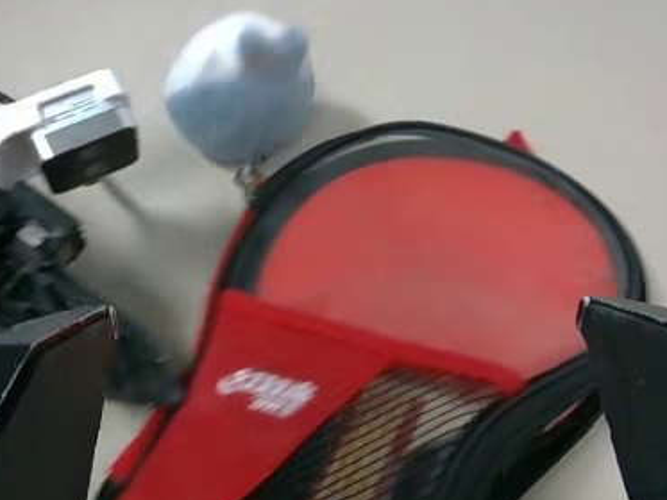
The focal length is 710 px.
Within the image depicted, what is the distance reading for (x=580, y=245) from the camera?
0.345m

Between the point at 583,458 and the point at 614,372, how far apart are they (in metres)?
0.195

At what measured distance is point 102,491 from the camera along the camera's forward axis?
23.8cm

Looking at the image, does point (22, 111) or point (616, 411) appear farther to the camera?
point (22, 111)

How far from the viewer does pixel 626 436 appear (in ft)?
0.304

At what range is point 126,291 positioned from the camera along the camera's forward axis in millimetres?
324

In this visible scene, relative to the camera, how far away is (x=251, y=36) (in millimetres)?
367

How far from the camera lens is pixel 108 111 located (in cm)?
26.3

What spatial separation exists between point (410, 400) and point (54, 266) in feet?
0.465

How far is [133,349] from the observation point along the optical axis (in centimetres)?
27.0

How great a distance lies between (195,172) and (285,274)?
0.335 feet

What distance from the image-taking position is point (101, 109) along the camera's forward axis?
0.263m

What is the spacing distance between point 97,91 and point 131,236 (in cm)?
9.9

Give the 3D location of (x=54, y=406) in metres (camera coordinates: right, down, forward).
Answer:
(-0.031, 0.018, 0.076)

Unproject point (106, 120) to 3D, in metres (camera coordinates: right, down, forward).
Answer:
(-0.087, -0.050, 0.261)

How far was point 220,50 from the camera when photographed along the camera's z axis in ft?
1.199

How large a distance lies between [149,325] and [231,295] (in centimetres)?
4.5

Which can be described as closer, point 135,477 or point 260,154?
point 135,477

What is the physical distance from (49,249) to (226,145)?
15.3cm

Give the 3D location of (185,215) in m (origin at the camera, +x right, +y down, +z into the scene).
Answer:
(-0.077, -0.018, 0.361)

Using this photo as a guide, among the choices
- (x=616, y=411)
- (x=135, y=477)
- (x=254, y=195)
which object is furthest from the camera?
(x=254, y=195)

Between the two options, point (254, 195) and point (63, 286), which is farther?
point (254, 195)

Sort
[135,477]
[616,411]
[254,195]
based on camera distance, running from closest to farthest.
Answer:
[616,411]
[135,477]
[254,195]
